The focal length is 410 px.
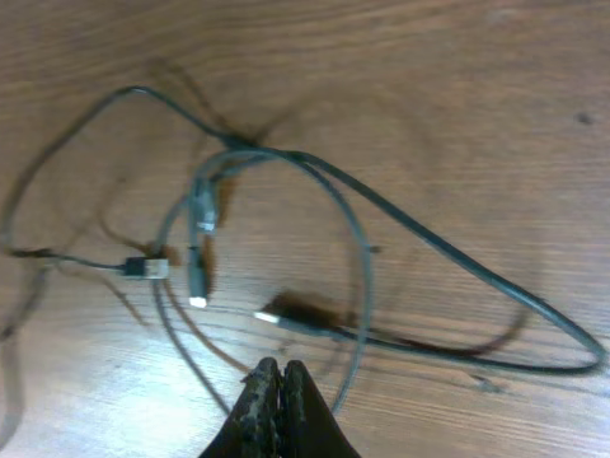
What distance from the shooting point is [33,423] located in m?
0.378

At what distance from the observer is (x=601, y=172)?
0.171 meters

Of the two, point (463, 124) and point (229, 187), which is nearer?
point (463, 124)

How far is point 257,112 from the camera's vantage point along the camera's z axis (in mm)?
222

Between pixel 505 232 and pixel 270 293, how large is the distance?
12.9 cm

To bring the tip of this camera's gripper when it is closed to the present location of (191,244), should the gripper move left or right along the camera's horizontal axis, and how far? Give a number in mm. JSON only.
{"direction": "left", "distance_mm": 67}

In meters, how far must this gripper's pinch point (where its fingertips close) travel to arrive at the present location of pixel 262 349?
0.167

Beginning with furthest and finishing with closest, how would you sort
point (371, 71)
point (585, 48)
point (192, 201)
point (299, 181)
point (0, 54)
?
point (0, 54), point (192, 201), point (299, 181), point (371, 71), point (585, 48)

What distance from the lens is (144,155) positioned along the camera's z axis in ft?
0.846

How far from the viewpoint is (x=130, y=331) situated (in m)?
0.298

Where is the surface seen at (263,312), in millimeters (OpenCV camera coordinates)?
(-25, 50, 248)

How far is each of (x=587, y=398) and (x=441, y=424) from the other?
6.8 centimetres

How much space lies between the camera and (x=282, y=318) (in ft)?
0.784

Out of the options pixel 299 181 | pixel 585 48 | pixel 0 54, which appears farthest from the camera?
pixel 0 54

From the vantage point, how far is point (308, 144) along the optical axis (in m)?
0.215

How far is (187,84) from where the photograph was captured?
235 millimetres

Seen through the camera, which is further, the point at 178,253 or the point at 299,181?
the point at 178,253

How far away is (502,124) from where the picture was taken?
181 millimetres

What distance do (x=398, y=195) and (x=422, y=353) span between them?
3.26 inches

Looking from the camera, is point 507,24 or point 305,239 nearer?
point 507,24

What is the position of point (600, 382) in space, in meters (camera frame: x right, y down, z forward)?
(0.131, 0.068, 0.188)

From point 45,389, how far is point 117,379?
0.099 m

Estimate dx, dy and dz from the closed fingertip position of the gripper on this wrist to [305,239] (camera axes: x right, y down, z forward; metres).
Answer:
(0.005, -0.029, 0.133)

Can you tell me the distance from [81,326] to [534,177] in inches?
12.73

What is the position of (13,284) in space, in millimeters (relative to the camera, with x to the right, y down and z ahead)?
(-252, 48, 342)

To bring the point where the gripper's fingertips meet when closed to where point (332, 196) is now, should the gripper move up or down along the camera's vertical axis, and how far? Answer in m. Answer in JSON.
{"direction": "up", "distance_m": 0.052}

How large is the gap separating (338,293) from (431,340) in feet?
0.173
